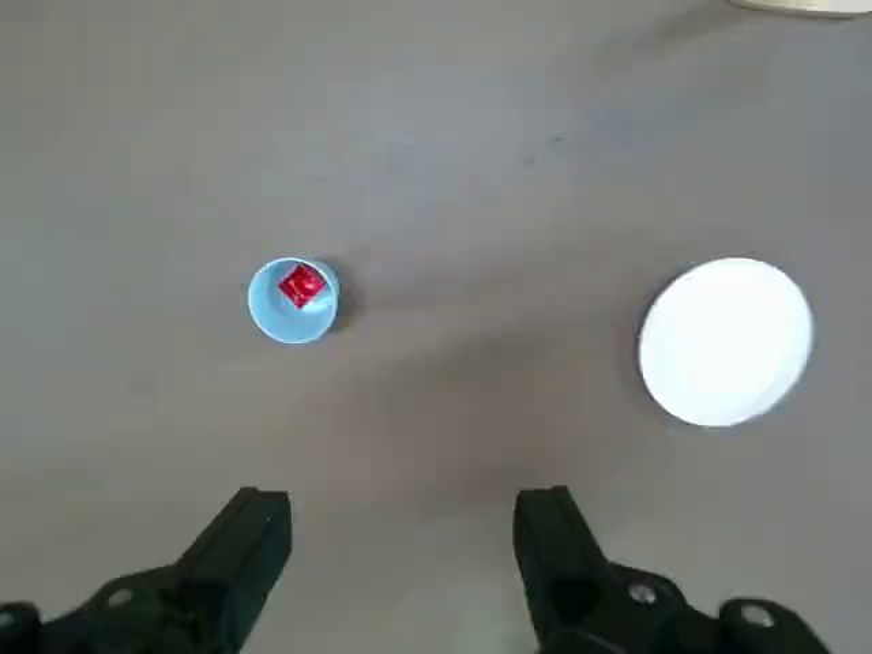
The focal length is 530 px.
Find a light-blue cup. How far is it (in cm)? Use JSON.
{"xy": [292, 326], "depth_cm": 48.6}
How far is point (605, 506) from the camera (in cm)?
61.2
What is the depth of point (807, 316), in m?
0.558
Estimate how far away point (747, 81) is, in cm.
50.8
